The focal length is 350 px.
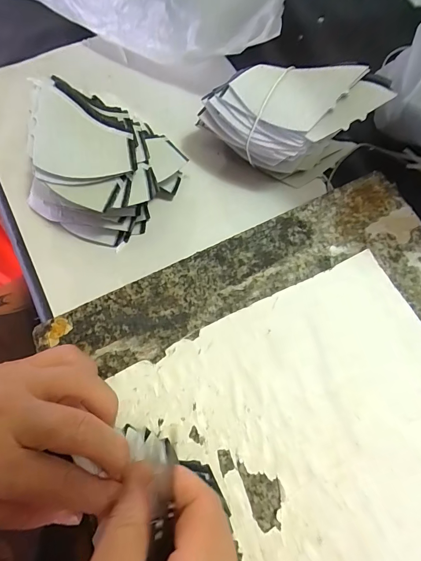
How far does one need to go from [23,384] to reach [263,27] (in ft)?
1.045

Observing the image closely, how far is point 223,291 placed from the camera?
0.846 feet

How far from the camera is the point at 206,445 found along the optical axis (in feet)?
0.739

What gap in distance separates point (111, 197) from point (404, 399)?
0.246 metres

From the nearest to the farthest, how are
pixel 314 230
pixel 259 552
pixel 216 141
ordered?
1. pixel 259 552
2. pixel 314 230
3. pixel 216 141

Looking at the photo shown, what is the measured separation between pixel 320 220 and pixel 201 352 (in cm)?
13.7

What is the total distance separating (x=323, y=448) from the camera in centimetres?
22.2

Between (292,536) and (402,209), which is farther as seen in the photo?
(402,209)

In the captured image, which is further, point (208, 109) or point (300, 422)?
point (208, 109)

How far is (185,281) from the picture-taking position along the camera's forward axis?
26.2 centimetres

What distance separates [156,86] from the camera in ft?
1.209

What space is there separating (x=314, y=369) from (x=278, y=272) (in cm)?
7.3

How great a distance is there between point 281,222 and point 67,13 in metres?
0.325

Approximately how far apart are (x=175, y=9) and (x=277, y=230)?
220mm

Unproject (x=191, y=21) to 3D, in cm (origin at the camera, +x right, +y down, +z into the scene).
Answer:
(-1.7, -22.8, 30.8)

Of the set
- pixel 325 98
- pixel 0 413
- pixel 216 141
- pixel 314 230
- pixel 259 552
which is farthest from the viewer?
pixel 216 141

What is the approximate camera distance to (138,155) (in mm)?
266

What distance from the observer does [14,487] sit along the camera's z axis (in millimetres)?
172

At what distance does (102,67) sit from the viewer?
1.224ft

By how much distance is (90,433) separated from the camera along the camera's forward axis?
18.3 centimetres

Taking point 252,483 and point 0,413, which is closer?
point 0,413

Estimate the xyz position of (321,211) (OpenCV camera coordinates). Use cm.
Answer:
(8.7, -5.5, 27.6)

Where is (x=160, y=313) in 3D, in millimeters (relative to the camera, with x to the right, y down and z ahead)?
(-36, 24, 254)
